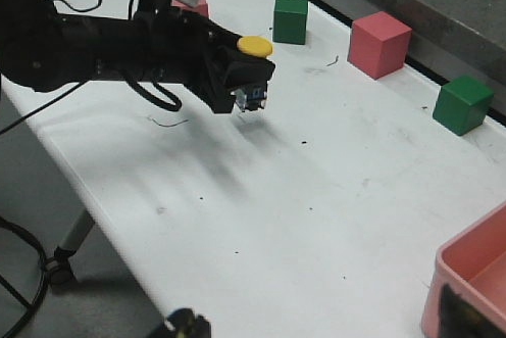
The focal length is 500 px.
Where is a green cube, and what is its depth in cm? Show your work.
Position in the image: (464, 98)
Opposite edges: (450, 128), (474, 79)
Apparent span = sqrt((474 - 450)**2 + (128 - 79)**2) = 55 px
True span ~ 6.7 cm
Depth = focal length * true span / apparent span = 500 * 6.7 / 55 = 60.9 cm
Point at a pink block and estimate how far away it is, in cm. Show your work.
Position in the image: (381, 37)
Opposite edges: (370, 75), (385, 13)
Apparent span = sqrt((385 - 370)**2 + (75 - 13)**2) = 64 px
True span ~ 8.8 cm
Depth = focal length * true span / apparent span = 500 * 8.8 / 64 = 68.8 cm
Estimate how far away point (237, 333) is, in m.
0.431
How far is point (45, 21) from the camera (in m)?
0.409
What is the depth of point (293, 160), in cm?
58.3
